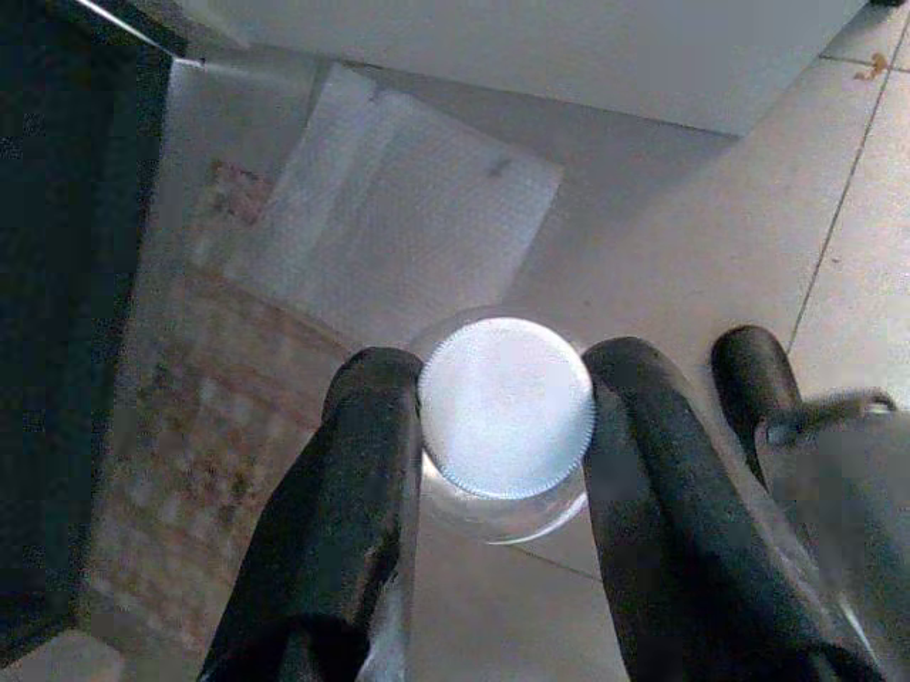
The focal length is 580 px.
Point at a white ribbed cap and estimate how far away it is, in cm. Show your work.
Position in the image: (506, 391)
Endpoints: (498, 319), (516, 497)
Span in the image = √((516 - 498)² + (497 - 319)²) = 179 px
Actual span ≈ 2.8 cm
Distance from the camera = focal length × actual span / span in the image = 580 × 2.8 / 179 = 9.1 cm
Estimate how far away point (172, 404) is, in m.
0.78
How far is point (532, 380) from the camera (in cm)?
9.0
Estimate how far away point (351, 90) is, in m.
0.66
